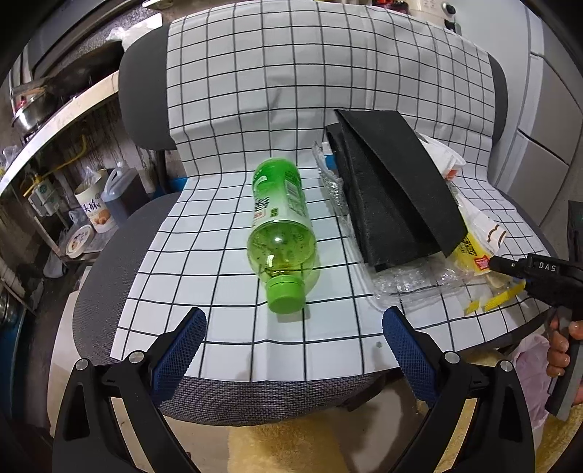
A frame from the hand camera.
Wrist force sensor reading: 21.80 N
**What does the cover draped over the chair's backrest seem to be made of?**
It seems to be made of fabric.

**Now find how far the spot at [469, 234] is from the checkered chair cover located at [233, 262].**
321 mm

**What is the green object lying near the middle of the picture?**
It is a bottle lying with its cap toward the camera.

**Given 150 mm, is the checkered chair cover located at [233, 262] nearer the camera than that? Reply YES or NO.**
NO

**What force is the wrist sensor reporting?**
The wrist sensor is reporting a force of 21.80 N.

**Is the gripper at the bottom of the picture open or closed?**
It is open.

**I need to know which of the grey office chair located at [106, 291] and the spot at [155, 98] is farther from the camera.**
The spot at [155, 98]

